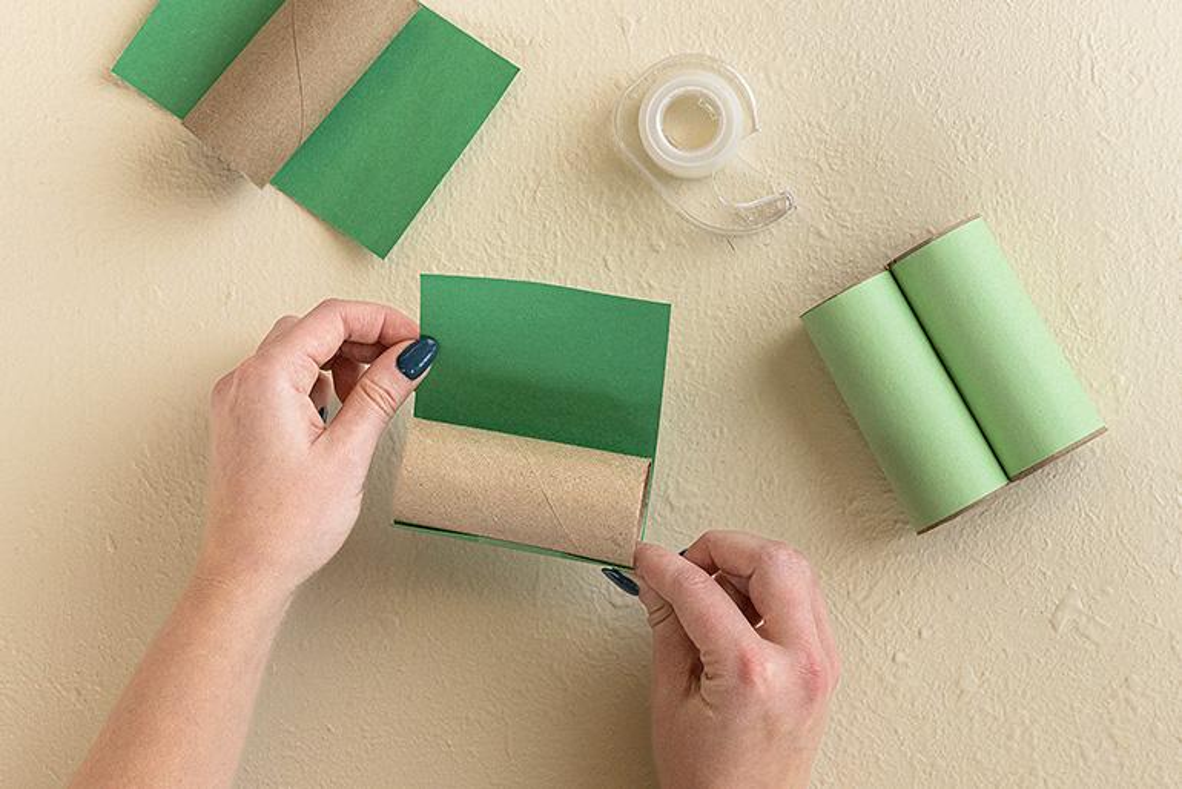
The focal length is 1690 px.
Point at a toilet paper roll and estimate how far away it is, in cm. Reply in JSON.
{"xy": [997, 346], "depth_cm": 68.2}
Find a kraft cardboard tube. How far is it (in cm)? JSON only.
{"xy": [521, 490], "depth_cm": 66.9}
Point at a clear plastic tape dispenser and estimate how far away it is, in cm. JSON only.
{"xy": [699, 145], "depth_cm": 72.7}
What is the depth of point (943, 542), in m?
0.71
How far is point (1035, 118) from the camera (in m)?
0.72
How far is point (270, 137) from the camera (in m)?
0.72
